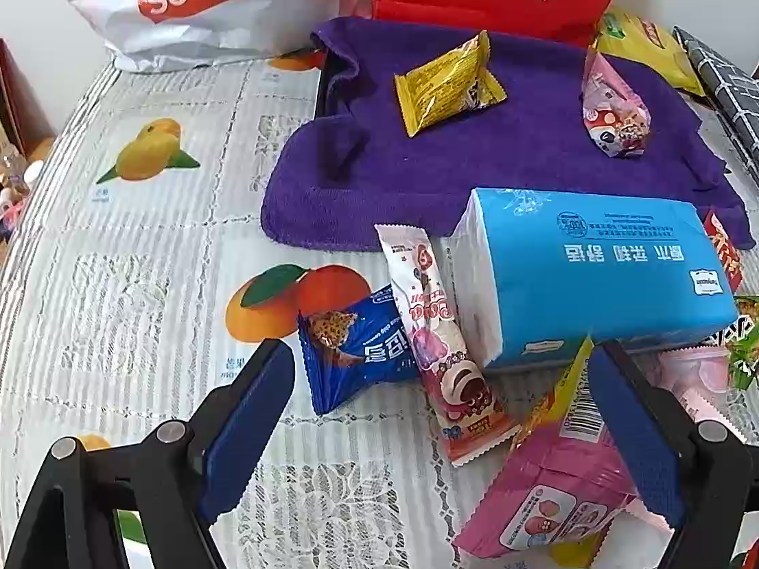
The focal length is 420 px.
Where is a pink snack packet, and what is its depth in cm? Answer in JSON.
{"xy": [614, 114], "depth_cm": 31.1}
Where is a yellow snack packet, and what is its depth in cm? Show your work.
Pixel: (454, 84)
Endpoints: (399, 102), (486, 68)
Span in the image = sqrt((486 - 399)^2 + (102 - 68)^2) = 93 px
True span: about 7.1 cm
Depth = focal length * true span / span in the image = 420 * 7.1 / 93 = 32.1 cm
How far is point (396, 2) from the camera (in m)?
0.340
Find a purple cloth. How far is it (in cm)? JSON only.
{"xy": [347, 171], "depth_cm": 26.6}
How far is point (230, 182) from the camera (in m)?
0.253
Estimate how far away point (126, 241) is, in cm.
21.3
